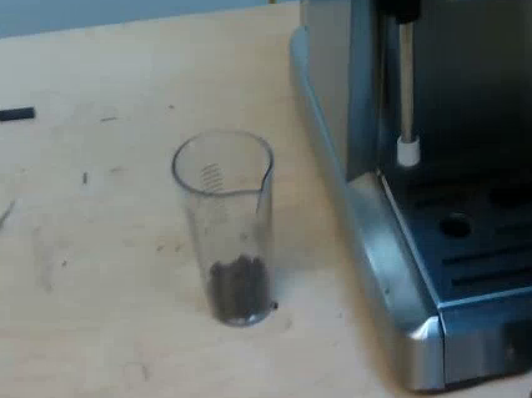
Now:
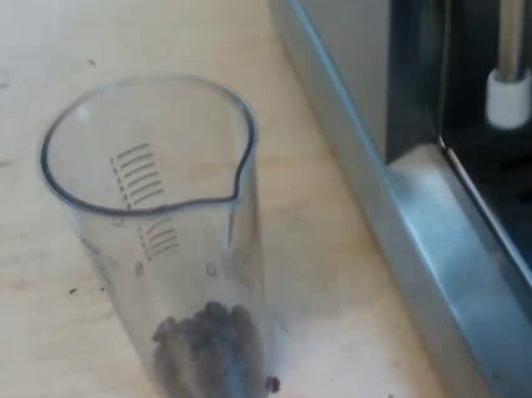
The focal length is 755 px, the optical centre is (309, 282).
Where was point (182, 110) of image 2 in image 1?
[235, 149]
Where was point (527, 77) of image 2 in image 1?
[417, 140]
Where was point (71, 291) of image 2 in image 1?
[158, 248]
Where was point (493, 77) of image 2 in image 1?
[400, 139]
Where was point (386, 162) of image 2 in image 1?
[347, 182]
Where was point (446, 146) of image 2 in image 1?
[380, 174]
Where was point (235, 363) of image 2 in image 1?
[253, 285]
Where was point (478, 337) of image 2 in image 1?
[381, 275]
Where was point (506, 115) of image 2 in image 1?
[406, 159]
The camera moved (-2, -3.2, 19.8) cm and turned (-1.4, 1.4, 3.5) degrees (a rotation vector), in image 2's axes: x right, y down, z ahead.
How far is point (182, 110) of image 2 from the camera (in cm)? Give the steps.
Same point in image 1: (235, 149)
Lens distortion: small
Without the rotation = (235, 149) rotated by (1.4, -1.4, -3.5) degrees = (207, 135)
Disparity in x = 207 - 182 = 25 px
Pixels from centre = 207 - 309 = -102 px
Depth = (focal length * move right - pixels from centre * move ahead) / disparity = (755 * (-2) - (-102) * 19.8) / 25 = (-1510 - (-2019.6)) / 25 = 509.6 / 25 = 20.4 cm
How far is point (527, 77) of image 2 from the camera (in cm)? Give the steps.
Same point in image 1: (417, 140)
Lens distortion: small
Without the rotation = (417, 140) rotated by (1.4, -1.4, -3.5) degrees = (389, 115)
Disparity in x = 389 - 527 = -138 px
Pixels from centre = 389 - 309 = 80 px
Depth = (focal length * move right - pixels from centre * move ahead) / disparity = (755 * (-2) - 80 * 19.8) / (-138) = (-1510 - 1584) / (-138) = -3094 / (-138) = 22.4 cm
